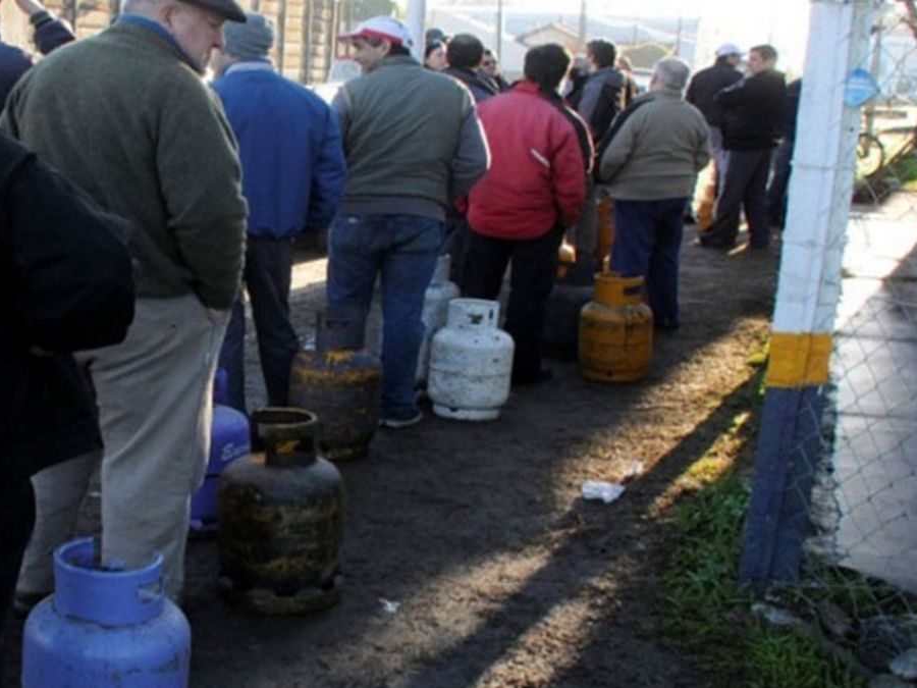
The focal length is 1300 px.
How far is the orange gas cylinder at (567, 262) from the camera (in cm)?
887.5
